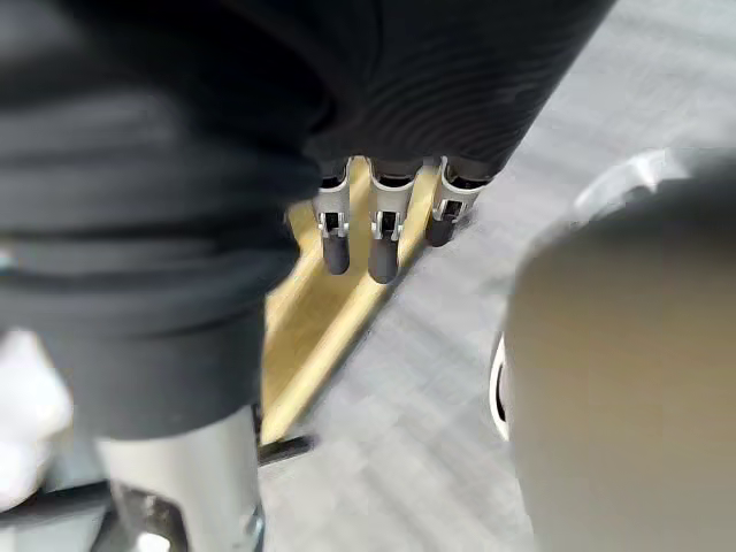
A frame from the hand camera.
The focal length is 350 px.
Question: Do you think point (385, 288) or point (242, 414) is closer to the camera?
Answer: Point (242, 414)

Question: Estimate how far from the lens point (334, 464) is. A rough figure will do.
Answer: 634 millimeters

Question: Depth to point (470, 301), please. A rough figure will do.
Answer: 581 millimeters

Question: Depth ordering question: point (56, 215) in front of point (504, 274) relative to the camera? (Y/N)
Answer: Y

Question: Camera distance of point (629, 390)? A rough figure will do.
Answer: 133 millimeters

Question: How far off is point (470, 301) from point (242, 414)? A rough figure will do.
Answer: 560 millimeters

